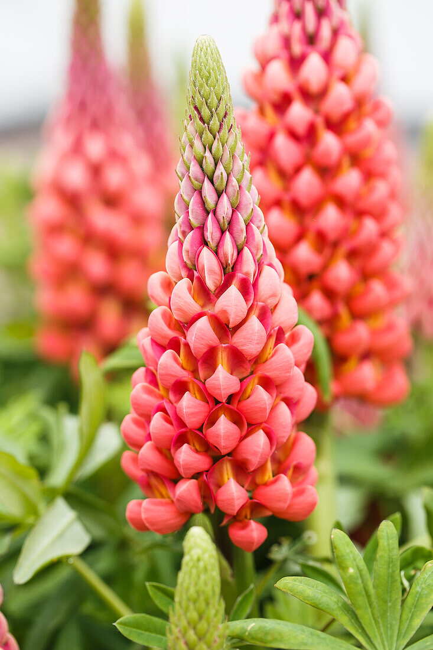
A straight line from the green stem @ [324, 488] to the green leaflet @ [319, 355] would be 77 millimetres long.
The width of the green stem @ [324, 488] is 8 millimetres.
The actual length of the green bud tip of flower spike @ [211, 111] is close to 43 millimetres.
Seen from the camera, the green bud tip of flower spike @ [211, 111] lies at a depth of 281 millimetres.
